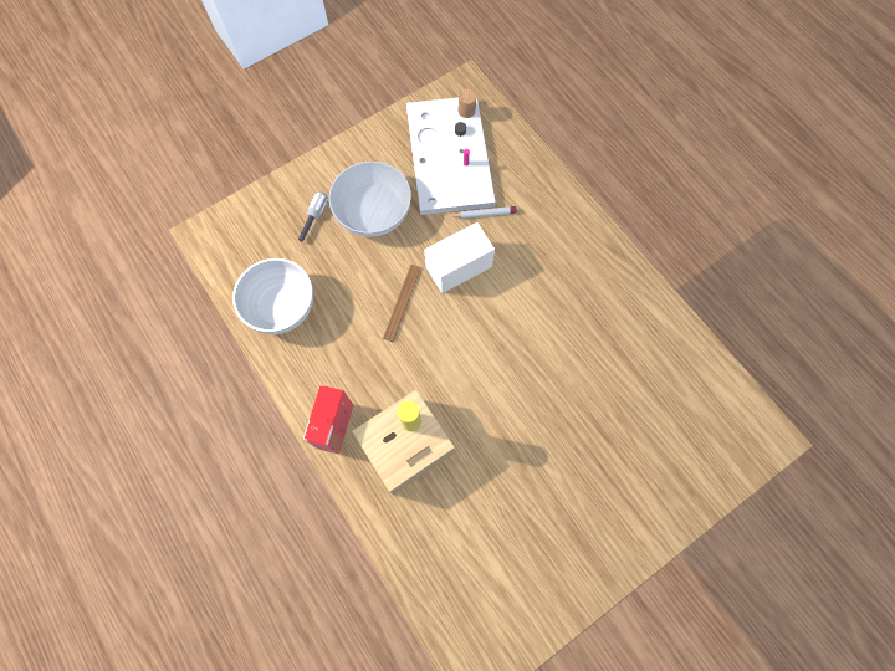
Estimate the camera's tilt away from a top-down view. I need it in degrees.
18
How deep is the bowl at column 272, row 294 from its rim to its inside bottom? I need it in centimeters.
3.9
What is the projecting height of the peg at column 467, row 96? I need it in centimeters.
3.2
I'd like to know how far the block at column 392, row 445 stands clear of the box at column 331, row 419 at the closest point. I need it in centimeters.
1.8
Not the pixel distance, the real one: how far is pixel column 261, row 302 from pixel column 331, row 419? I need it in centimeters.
23.2
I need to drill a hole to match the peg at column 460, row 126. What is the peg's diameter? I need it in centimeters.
1.8
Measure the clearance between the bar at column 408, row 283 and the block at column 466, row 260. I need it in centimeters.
0.7
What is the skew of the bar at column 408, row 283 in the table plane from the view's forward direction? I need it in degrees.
18
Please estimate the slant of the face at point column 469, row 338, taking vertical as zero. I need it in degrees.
90
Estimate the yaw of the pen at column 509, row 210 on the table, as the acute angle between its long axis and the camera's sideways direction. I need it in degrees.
6
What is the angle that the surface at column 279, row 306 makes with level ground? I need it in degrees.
0
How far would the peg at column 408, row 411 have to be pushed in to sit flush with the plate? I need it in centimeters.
6.6
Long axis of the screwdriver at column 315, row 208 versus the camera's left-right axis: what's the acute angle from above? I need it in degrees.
70
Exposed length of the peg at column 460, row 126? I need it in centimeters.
1.1
